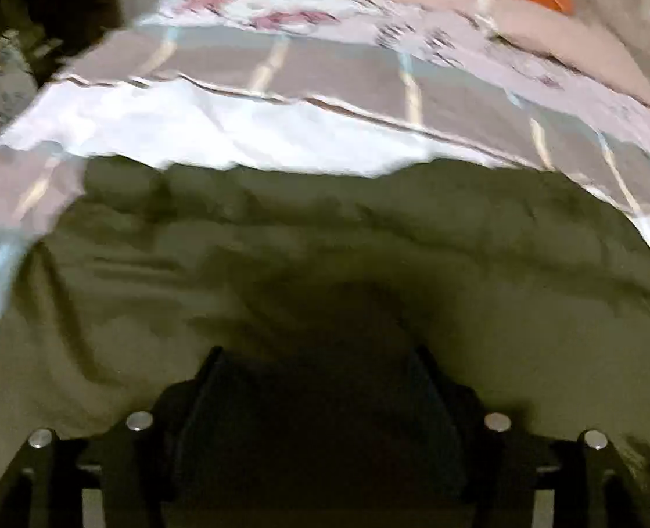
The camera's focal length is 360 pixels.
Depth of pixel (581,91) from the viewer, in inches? 21.7 in
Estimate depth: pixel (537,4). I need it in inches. 25.8 in
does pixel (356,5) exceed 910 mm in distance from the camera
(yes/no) no
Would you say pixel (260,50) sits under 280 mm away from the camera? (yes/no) no
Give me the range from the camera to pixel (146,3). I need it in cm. 94.3 cm
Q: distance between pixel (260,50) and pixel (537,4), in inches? 32.7 in
